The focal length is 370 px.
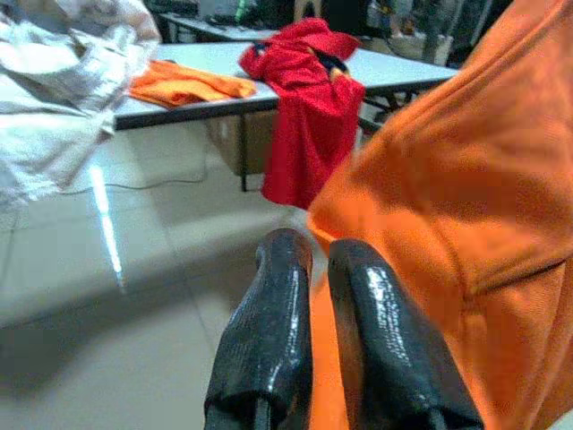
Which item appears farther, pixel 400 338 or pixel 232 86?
pixel 232 86

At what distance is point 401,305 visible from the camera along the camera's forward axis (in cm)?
6.7

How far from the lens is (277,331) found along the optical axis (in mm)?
60

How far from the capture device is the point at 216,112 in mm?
647

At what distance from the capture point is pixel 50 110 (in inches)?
19.99

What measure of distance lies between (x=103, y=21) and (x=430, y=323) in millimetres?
771

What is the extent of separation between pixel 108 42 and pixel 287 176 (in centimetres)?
40.8

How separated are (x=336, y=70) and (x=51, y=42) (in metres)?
0.52

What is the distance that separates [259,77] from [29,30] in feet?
1.34

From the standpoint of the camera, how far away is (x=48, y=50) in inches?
21.99

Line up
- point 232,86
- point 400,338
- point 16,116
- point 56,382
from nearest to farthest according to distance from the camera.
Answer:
point 400,338
point 16,116
point 232,86
point 56,382

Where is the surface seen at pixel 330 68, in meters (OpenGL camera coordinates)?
(0.091, 0.314, -0.770)

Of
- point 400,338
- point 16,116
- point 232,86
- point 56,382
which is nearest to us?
point 400,338

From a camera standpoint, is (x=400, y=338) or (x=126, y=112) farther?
(x=126, y=112)

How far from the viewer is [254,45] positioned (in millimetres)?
793

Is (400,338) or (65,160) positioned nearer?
(400,338)

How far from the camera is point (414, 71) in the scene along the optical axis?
990mm

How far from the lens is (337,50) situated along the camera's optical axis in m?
0.79

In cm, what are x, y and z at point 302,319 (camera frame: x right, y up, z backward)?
(0.2, -1.8, -6.4)

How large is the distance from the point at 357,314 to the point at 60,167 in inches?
22.00

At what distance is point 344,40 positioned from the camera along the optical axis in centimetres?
77.7

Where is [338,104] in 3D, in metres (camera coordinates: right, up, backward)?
(0.104, 0.229, -0.744)

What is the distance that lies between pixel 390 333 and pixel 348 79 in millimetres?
777
